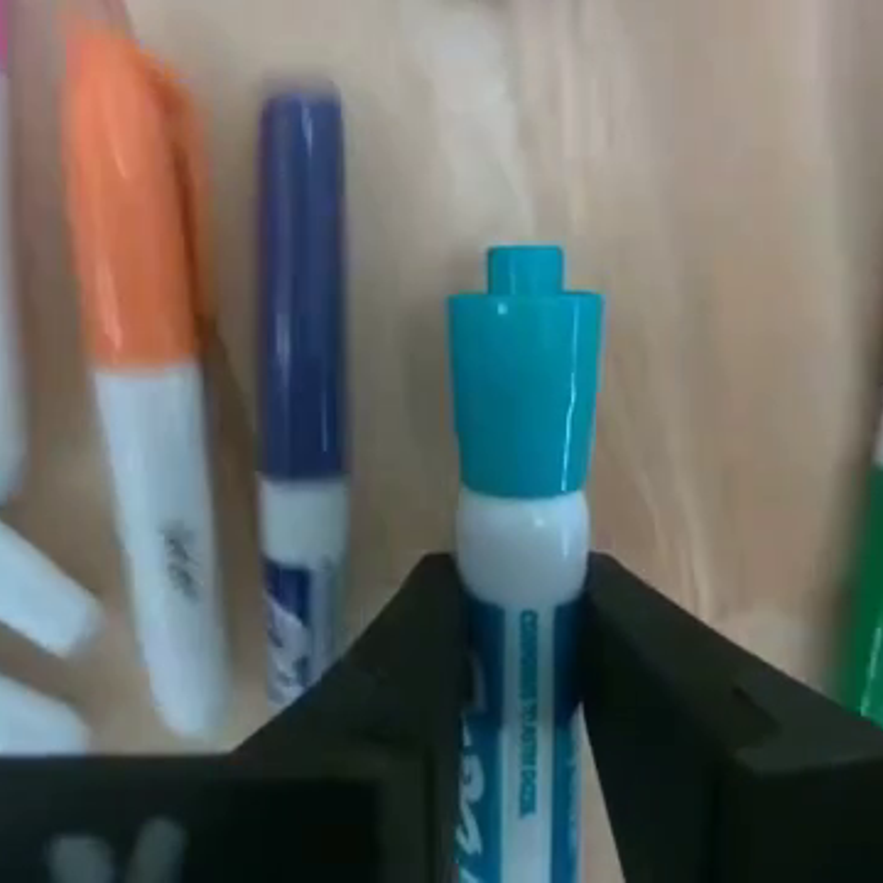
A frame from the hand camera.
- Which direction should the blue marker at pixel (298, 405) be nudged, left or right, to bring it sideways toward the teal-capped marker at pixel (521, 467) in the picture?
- Right.
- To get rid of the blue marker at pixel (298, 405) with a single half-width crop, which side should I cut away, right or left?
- Left.
